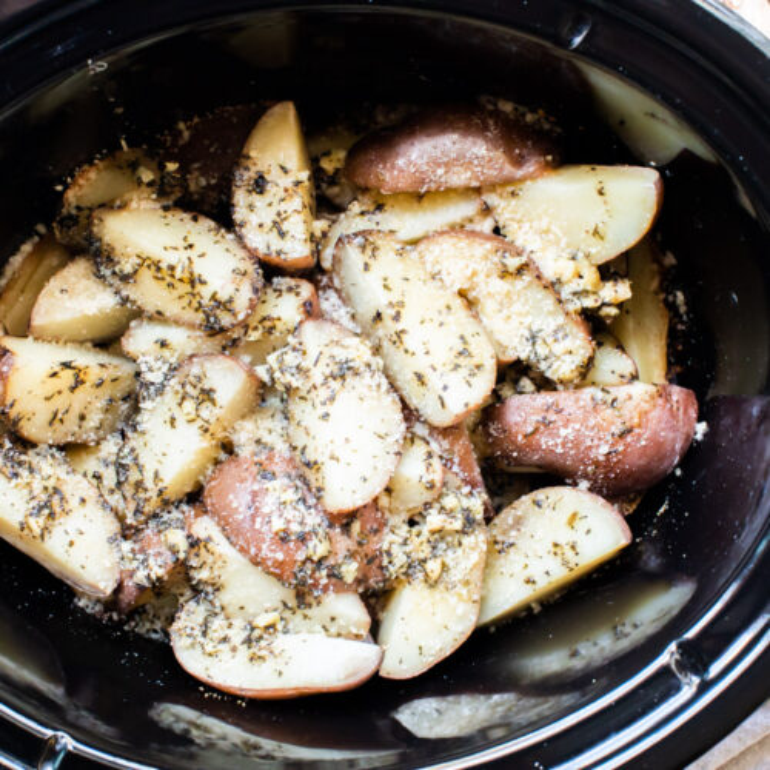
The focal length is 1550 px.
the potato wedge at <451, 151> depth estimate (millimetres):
488
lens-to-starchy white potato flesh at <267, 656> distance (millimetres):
472
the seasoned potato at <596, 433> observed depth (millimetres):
482
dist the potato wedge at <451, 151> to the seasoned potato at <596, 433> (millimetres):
99
